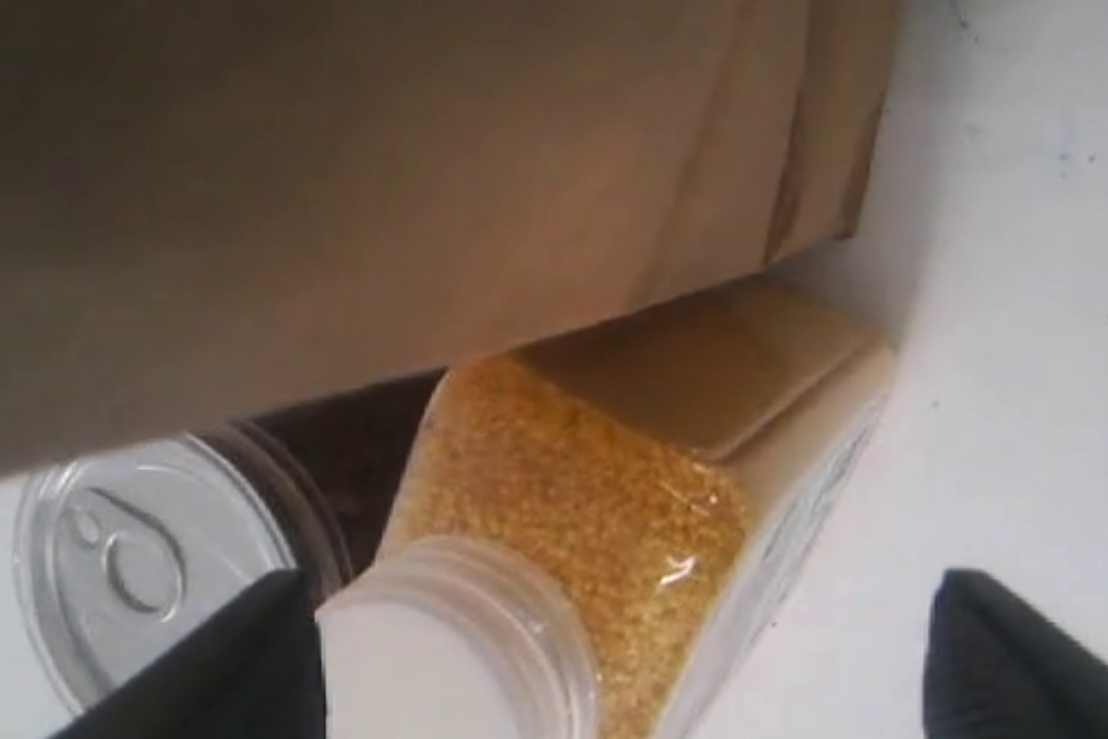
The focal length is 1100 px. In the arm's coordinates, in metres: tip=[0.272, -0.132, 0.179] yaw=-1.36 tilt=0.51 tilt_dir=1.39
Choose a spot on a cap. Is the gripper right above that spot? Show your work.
Cap: pixel (434, 713)
Spot straight below the gripper: (755, 540)
Gap right in the image ≈ -0.030 m
Gap up in the image ≈ -0.018 m
Image right, in the arm's axes = (cos(yaw), sin(yaw)) = (cos(-1.36), sin(-1.36)) = (0.209, -0.978)
Image up, in the arm's axes = (-sin(yaw), cos(yaw)) = (0.978, 0.209)
Move = gap right · image right + gap up · image up = -0.030 · (0.209, -0.978) + (-0.018) · (0.978, 0.209) = (-0.024, 0.026) m
New position = tip + move = (0.272, -0.132) + (-0.024, 0.026) = (0.248, -0.106) m
Length of the move = √((-0.024)² + 0.026²) = 0.035 m
Lined up (within 0.02 m)? 0.035 ≥ 0.02, so no
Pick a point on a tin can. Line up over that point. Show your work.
Tin can: pixel (131, 551)
Spot straight below the gripper: (755, 540)
Gap right in the image ≈ -0.130 m
Gap up in the image ≈ -0.023 m
Image right, in the arm's axes = (cos(yaw), sin(yaw)) = (cos(-1.36), sin(-1.36)) = (0.209, -0.978)
Image up, in the arm's axes = (-sin(yaw), cos(yaw)) = (0.978, 0.209)
Move = gap right · image right + gap up · image up = -0.130 · (0.209, -0.978) + (-0.023) · (0.978, 0.209) = (-0.050, 0.122) m
New position = tip + move = (0.272, -0.132) + (-0.050, 0.122) = (0.222, -0.010) m
Length of the move = √((-0.050)² + 0.122²) = 0.132 m
Lined up before moving (within 0.02 m)? 0.132 ≥ 0.02, so no
